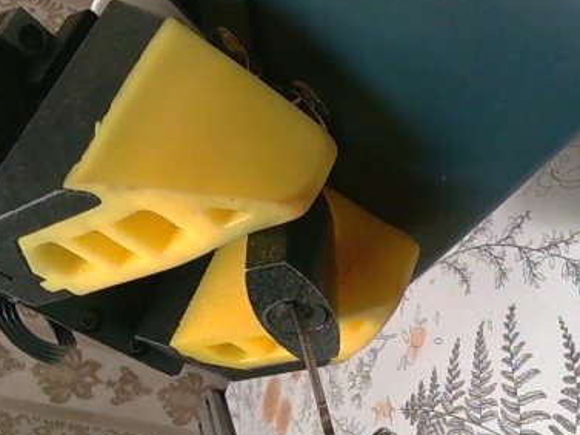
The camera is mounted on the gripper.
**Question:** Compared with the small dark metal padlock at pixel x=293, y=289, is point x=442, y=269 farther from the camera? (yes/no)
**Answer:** yes

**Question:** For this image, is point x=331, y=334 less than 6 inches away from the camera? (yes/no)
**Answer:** yes

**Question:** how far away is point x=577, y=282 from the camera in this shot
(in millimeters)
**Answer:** about 208 millimeters

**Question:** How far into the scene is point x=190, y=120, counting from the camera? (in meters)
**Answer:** about 0.100 meters

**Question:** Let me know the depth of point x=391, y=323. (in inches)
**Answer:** about 13.1 inches

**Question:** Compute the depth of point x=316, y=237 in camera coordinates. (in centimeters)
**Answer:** about 10.2 centimeters

